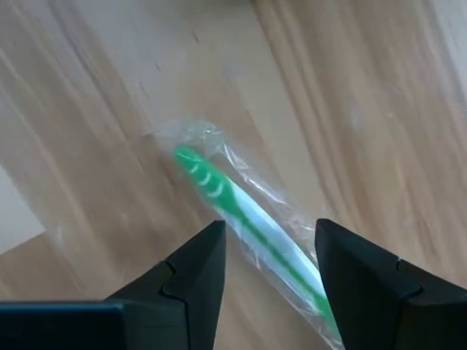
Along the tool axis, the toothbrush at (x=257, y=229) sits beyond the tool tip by 0.006 metres.
